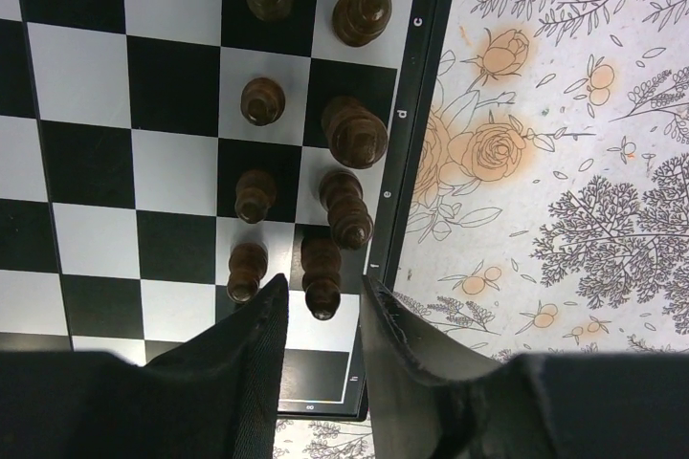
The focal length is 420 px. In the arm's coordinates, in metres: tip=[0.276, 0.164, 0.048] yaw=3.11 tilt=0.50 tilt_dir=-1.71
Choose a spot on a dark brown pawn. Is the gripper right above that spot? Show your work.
Dark brown pawn: at (256, 184)
Spot straight below the gripper: (323, 267)
Error right in the image: about -0.024 m
Error up in the image: about 0.033 m
Image right, in the arm's axes = (cos(yaw), sin(yaw)) = (cos(3.11), sin(3.11)) = (-1.000, 0.032)
Image up, in the arm's axes = (-sin(yaw), cos(yaw)) = (-0.032, -1.000)
Move = error right * image right + error up * image up = -0.024 * (-1.000, 0.032) + 0.033 * (-0.032, -1.000) = (0.023, -0.034) m
Goal = tip + move = (0.276, 0.164) + (0.023, -0.034) = (0.299, 0.130) m
Distance to move = sqrt(0.023^2 + (-0.034)^2) = 0.041 m
Lined up (within 0.02 m)? 0.041 >= 0.02, so no
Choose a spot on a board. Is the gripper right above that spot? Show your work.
Board: at (91, 143)
Spot straight below the gripper: (323, 267)
Error right in the image: about -0.085 m
Error up in the image: about 0.048 m
Image right, in the arm's axes = (cos(yaw), sin(yaw)) = (cos(3.11), sin(3.11)) = (-1.000, 0.032)
Image up, in the arm's axes = (-sin(yaw), cos(yaw)) = (-0.032, -1.000)
Move = error right * image right + error up * image up = -0.085 * (-1.000, 0.032) + 0.048 * (-0.032, -1.000) = (0.083, -0.051) m
Goal = tip + move = (0.276, 0.164) + (0.083, -0.051) = (0.359, 0.113) m
Distance to move = sqrt(0.083^2 + (-0.051)^2) = 0.097 m
Lined up (within 0.02 m)? 0.097 >= 0.02, so no
